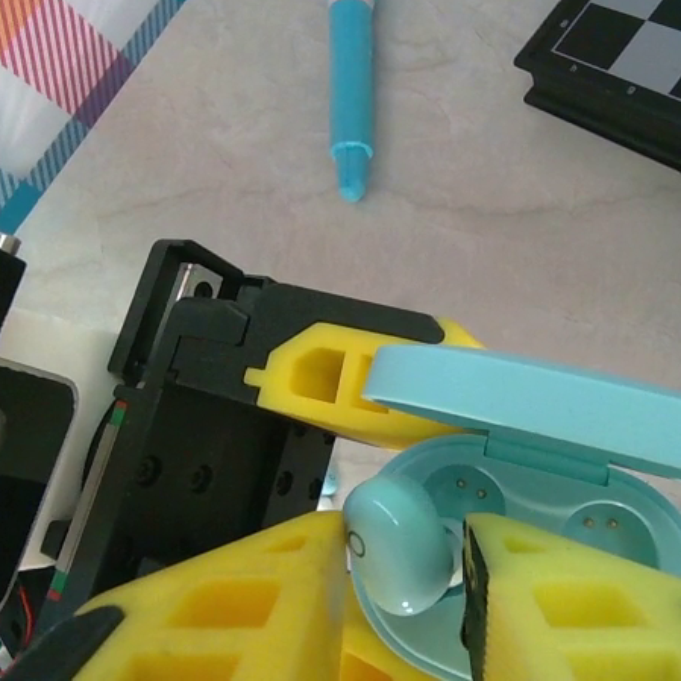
Pushing a blind up over this picture from the bottom, which disappears first: the lid or the earbud near (399, 543)? -> the earbud
To centre the lid in the photo, should the lid be slid left or right, as seen from the camera? -> left
Is it wrong to say that the earbud near (399, 543) sits right of the lid from the camera's point of view? -> yes
